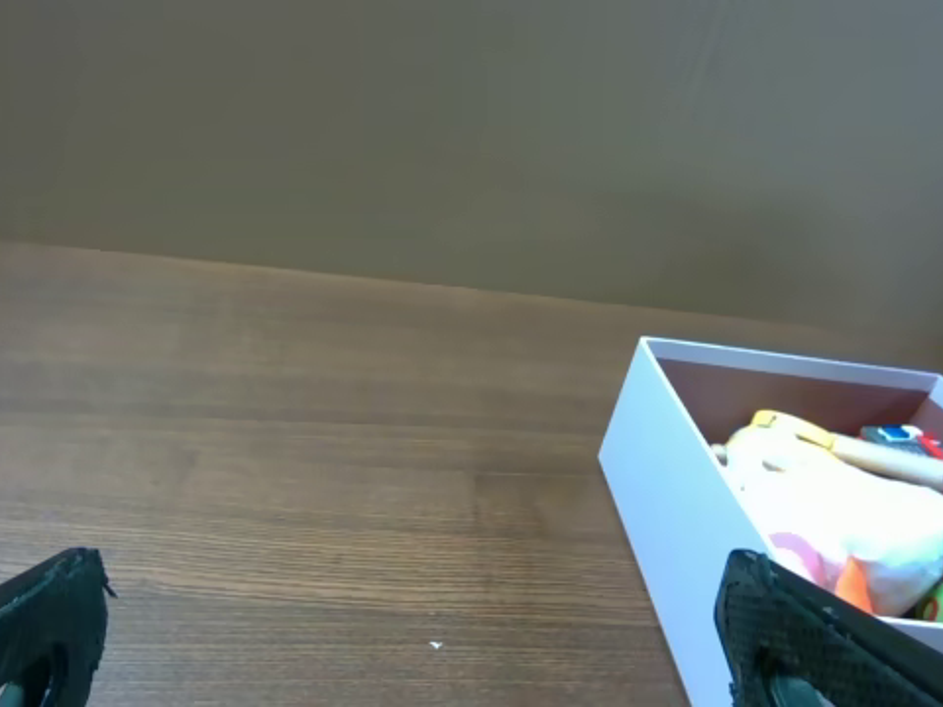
In the direction the gripper is pointing, how far off is the white plush toy at (832, 513)?
[1] 31 cm
[2] 16 cm
2
My fingers vs the white plush toy at (832, 513): how far apart, left to right?
[1] left: 19 cm
[2] right: 19 cm
2
